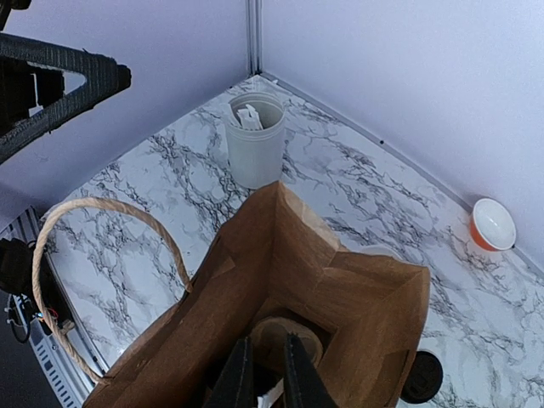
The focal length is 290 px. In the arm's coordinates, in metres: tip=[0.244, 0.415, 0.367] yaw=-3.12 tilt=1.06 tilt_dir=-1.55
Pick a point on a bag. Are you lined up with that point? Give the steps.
Bag: at (367, 295)
Going straight down, the gripper lands at: (265, 372)
Offset right in the picture ≈ 0.084 m
Offset up in the picture ≈ 0.053 m
Picture right, in the arm's axes = (cos(yaw), sin(yaw)) = (cos(-3.12), sin(-3.12)) = (-1.000, -0.022)
Picture up, in the arm's axes = (-sin(yaw), cos(yaw)) = (0.022, -1.000)
Move = offset right · picture right + offset up · picture up = 0.084 · (-1.000, -0.022) + 0.053 · (0.022, -1.000) = (-0.083, -0.055) m
Goal = tip + move = (0.244, 0.415) + (-0.083, -0.055) = (0.161, 0.360) m
Length of the move = √((-0.083)² + (-0.055)²) = 0.100 m
Lined up (within 0.02 m)? 0.100 ≥ 0.02, so no
